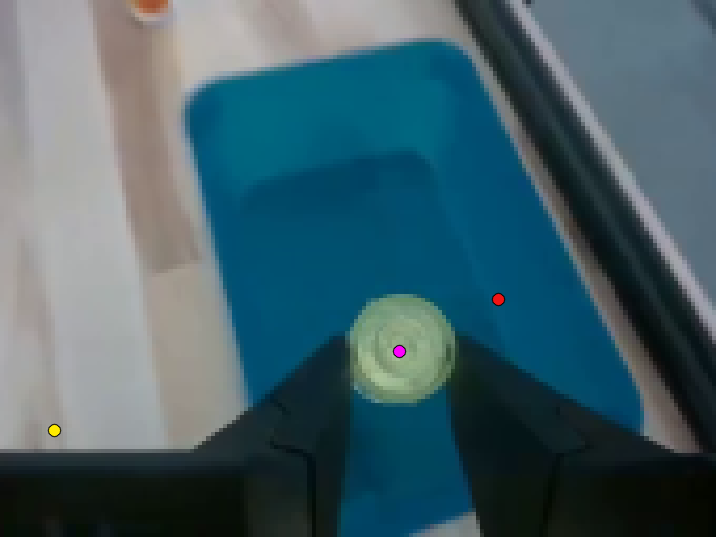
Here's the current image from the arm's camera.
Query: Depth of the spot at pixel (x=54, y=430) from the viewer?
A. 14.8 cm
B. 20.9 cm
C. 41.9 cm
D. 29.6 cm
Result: B
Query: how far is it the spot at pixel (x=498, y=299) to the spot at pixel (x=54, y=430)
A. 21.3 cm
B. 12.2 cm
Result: A
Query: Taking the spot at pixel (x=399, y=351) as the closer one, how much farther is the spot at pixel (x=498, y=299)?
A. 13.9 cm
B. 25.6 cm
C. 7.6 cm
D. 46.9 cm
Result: A
